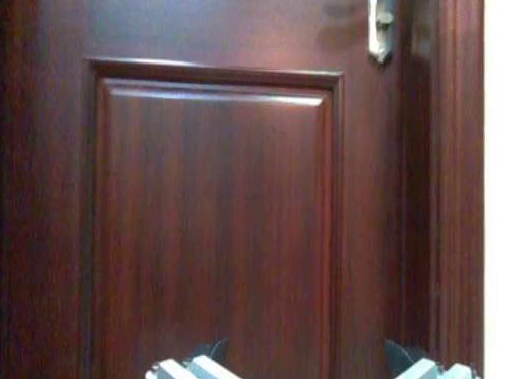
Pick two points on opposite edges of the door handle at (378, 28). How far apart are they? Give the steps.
True size ≈ 4.6 cm
Edges: (368, 28), (393, 28)
Size in the image = 393 - 368 = 25 px
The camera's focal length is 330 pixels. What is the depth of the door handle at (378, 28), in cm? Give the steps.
Depth = focal length × true size / size in the image = 330 × 4.6 / 25 = 60.7 cm
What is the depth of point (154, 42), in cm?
57.0
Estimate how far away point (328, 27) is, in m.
0.603
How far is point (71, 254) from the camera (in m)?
0.548
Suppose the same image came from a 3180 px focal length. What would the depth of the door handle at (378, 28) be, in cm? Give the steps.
Depth = focal length × true size / size in the image = 3180 × 4.6 / 25 = 585.1 cm
